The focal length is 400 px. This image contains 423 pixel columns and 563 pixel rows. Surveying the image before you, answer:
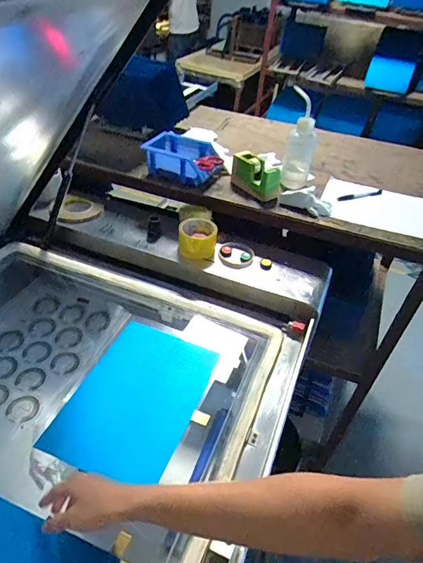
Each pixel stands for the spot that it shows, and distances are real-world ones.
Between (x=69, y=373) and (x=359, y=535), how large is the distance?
0.549m

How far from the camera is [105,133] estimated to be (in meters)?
1.214

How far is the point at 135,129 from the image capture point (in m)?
1.184

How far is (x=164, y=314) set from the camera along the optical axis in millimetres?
889

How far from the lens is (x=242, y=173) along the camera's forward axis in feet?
3.285

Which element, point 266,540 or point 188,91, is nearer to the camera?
point 266,540

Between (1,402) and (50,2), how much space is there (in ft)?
2.236

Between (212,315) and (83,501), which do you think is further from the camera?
(212,315)

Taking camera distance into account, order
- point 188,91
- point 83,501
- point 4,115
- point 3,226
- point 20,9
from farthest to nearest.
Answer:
point 188,91, point 3,226, point 4,115, point 20,9, point 83,501

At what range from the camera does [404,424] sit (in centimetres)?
189.9

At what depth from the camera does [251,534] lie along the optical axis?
17.16 inches

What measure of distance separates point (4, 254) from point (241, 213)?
0.597m

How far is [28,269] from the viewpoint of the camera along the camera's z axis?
3.190 ft

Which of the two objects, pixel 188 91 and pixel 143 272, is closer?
pixel 143 272

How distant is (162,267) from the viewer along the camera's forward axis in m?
0.953

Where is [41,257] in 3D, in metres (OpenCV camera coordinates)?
(-0.416, -0.059, 0.983)

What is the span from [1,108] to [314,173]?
78.8cm

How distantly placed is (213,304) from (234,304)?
0.051 metres

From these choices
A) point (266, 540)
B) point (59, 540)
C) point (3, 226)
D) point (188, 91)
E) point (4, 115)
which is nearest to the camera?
point (266, 540)

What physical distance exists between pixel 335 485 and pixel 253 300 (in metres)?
0.527

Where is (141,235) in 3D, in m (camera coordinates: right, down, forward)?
(-0.171, -0.112, 0.982)

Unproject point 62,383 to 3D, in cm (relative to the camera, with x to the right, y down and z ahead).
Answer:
(-27.0, 18.5, 72.9)

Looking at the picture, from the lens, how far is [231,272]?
92.3 cm
